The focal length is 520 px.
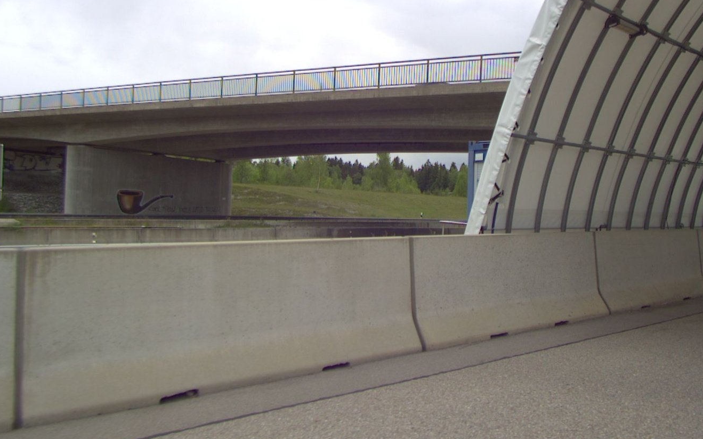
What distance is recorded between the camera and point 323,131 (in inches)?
1381

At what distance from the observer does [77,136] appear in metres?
39.6

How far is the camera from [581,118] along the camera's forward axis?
7780 mm

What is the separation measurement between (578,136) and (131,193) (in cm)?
3957

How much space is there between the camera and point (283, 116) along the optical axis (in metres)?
30.3

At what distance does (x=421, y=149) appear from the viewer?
3712 cm

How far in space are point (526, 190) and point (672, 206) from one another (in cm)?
505

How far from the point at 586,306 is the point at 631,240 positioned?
1.79 meters

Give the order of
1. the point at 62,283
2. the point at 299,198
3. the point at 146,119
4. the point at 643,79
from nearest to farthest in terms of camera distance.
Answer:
the point at 62,283
the point at 643,79
the point at 146,119
the point at 299,198

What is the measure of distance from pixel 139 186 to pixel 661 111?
39.7 meters

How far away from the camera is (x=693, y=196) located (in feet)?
36.6

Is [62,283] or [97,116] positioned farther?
[97,116]

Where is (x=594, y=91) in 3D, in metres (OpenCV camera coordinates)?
(3.62, -1.83, 7.66)

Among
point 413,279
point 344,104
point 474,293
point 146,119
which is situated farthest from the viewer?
point 146,119

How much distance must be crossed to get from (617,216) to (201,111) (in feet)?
89.9

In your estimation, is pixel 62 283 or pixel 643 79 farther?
pixel 643 79

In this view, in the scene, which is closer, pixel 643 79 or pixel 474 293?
pixel 474 293

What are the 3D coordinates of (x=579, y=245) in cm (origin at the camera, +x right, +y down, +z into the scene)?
(321, 36, 733)

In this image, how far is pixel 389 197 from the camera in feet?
255

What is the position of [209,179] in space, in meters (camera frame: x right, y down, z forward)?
(-12.25, -3.34, 45.63)

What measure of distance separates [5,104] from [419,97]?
34130 millimetres

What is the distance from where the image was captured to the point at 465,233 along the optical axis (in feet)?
19.6

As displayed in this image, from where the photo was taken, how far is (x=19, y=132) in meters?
43.4
